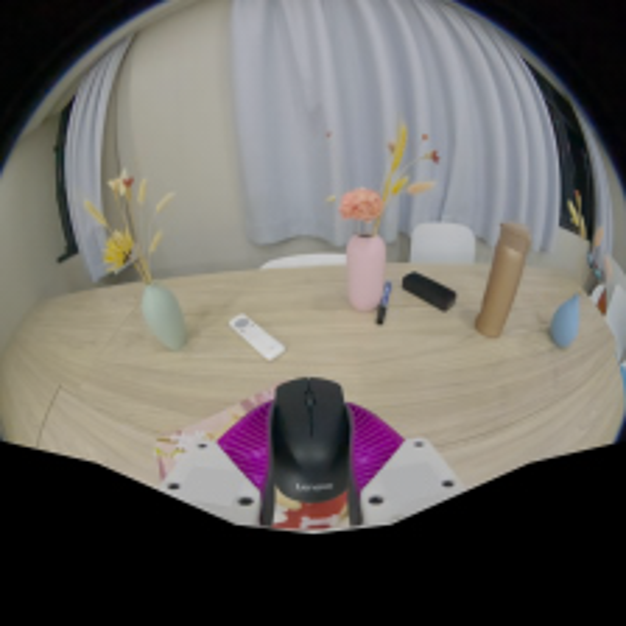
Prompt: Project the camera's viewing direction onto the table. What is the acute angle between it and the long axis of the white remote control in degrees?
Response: 41

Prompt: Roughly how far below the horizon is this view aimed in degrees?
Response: 36

